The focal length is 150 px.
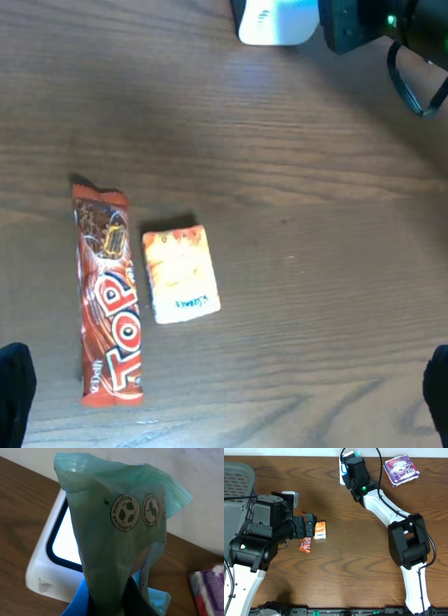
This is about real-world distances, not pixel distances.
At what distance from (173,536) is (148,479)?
0.23 meters

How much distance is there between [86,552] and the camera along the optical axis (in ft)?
0.22

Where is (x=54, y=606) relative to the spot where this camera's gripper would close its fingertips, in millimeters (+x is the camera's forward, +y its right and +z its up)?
(77, -61, -52)

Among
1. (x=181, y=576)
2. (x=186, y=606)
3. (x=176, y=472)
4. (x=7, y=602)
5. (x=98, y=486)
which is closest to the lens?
(x=98, y=486)

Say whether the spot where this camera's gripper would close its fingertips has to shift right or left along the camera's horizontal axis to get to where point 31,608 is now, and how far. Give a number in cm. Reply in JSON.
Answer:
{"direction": "left", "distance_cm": 8.3}

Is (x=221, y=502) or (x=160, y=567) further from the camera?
(x=160, y=567)

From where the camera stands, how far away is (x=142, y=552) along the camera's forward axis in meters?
0.08

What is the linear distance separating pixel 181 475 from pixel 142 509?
15.2cm

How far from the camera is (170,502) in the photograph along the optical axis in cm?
11.5

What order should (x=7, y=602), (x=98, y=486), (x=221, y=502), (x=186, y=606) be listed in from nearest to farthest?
(x=98, y=486) → (x=7, y=602) → (x=221, y=502) → (x=186, y=606)

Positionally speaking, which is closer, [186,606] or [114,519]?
[114,519]

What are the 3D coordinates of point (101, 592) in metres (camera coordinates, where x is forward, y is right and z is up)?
(0.068, -0.005, -0.027)

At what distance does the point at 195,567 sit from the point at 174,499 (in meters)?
0.21

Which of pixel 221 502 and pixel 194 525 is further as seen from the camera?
pixel 194 525

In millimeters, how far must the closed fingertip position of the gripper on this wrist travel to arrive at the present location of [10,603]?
130

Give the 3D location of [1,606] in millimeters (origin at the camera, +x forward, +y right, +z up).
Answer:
(153, -118, -79)

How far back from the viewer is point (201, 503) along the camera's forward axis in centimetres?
22.4

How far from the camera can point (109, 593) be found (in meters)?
0.07

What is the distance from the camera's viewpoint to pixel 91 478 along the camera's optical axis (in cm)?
6.5

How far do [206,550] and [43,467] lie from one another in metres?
0.34

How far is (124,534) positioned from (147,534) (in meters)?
0.02

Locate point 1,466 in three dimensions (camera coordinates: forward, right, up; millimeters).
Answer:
(229, -176, 105)

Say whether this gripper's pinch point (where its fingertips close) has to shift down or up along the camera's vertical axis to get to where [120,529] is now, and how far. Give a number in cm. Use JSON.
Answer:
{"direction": "up", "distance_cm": 3.5}

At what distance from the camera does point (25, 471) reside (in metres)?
0.24

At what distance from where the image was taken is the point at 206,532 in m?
0.27

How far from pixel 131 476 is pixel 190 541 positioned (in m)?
0.27

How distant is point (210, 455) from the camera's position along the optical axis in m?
0.17
